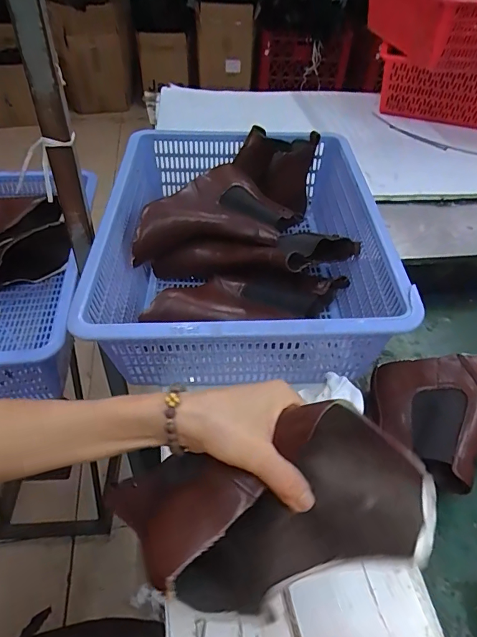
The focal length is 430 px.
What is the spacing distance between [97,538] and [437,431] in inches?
38.58

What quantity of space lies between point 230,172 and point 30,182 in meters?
0.398

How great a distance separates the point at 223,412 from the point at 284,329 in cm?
15.2

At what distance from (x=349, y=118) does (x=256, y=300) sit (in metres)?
0.804

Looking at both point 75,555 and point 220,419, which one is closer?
point 220,419

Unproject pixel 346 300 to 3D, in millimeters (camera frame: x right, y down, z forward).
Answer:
(159, -27, 625)

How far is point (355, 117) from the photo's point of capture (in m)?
1.171

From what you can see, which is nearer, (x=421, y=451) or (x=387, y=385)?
(x=421, y=451)

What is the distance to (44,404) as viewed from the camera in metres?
0.347

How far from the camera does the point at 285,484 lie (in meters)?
0.312

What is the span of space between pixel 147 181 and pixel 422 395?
1.787 feet

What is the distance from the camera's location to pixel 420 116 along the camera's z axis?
1.177 metres

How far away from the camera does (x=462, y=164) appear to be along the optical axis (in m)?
0.991

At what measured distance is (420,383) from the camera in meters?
0.543

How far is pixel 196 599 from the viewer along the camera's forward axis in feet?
0.989

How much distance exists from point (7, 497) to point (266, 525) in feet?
3.490

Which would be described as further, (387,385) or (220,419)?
(387,385)

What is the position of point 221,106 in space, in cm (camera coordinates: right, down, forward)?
(-4.6, -59.3, 119.2)

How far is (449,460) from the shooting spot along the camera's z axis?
0.473 m

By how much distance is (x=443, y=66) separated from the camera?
1.028 metres

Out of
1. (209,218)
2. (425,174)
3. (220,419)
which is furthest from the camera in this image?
(425,174)

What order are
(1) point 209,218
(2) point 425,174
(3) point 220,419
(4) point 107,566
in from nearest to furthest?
(3) point 220,419 < (1) point 209,218 < (2) point 425,174 < (4) point 107,566

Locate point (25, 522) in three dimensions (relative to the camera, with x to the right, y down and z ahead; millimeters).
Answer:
(-558, 533, 1114)
